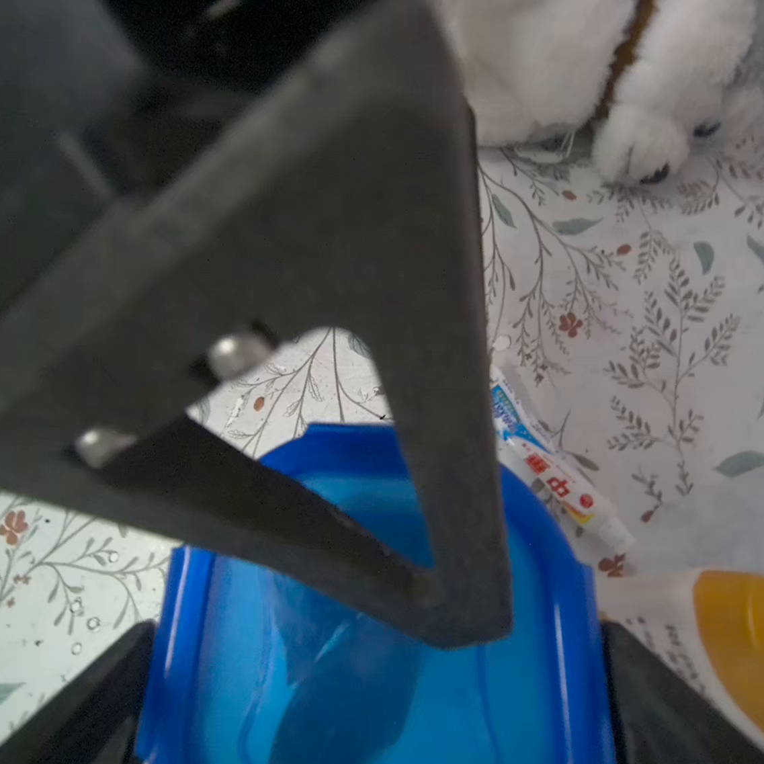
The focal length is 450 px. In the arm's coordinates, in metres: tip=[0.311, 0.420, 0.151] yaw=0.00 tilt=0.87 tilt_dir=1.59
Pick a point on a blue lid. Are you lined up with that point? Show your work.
Blue lid: at (500, 732)
Where the gripper would land if lowered straight down: (383, 625)
Gap right in the picture ≈ 0.023 m
Gap up in the picture ≈ -0.012 m
Picture right, in the arm's axes = (cos(yaw), sin(yaw)) = (cos(0.00), sin(0.00)) = (1.000, 0.000)
Picture up, in the arm's axes = (-sin(yaw), cos(yaw)) = (0.000, 1.000)
Move = gap right × picture right + gap up × picture up = 0.023 × (1.000, 0.000) + (-0.012) × (0.000, 1.000) = (0.023, -0.012) m
Goal = tip + move = (0.311, 0.420) + (0.023, -0.012) = (0.334, 0.408) m
Length of the move = √(0.023² + (-0.012)²) = 0.026 m
Lined up (within 0.02 m)? 0.026 ≥ 0.02, so no
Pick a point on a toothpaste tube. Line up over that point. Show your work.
Toothpaste tube: at (523, 438)
Where the gripper would land if lowered straight down: (383, 625)
Gap right in the picture ≈ 0.072 m
Gap up in the picture ≈ 0.082 m
Picture right, in the arm's axes = (cos(yaw), sin(yaw)) = (cos(0.00), sin(0.00)) = (1.000, 0.000)
Picture up, in the arm's axes = (-sin(yaw), cos(yaw)) = (0.000, 1.000)
Move = gap right × picture right + gap up × picture up = 0.072 × (1.000, 0.000) + 0.082 × (0.000, 1.000) = (0.072, 0.082) m
Goal = tip + move = (0.311, 0.420) + (0.072, 0.082) = (0.383, 0.502) m
Length of the move = √(0.072² + 0.082²) = 0.109 m
Lined up before the move (within 0.02 m)? 0.109 ≥ 0.02, so no
